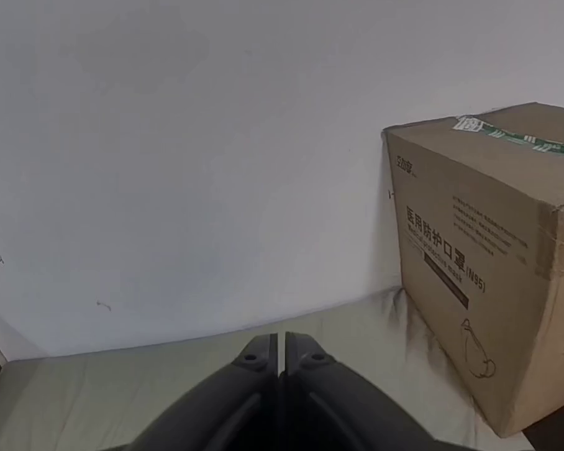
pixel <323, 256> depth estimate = 100.9cm
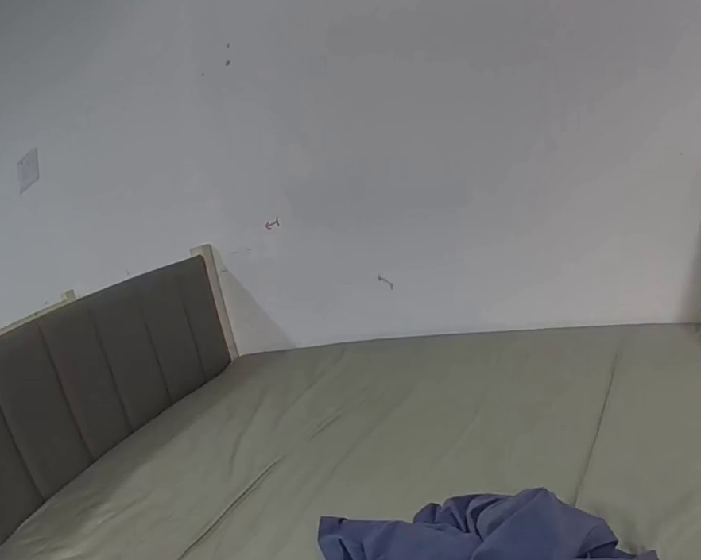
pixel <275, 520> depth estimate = 56.9cm
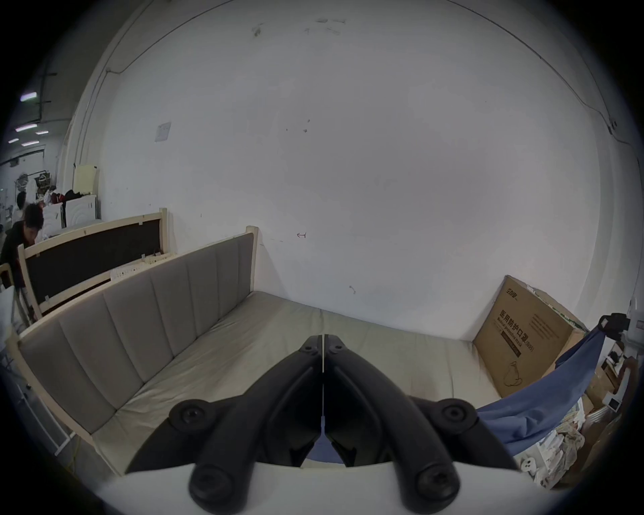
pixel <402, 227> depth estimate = 87.3cm
